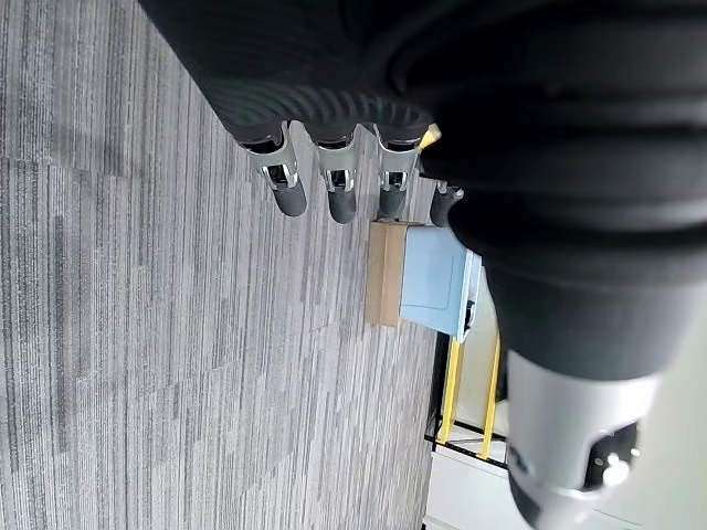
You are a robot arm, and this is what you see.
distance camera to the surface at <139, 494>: 0.68 m.
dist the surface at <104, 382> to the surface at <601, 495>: 0.71 m.
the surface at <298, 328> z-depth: 1.03 m.
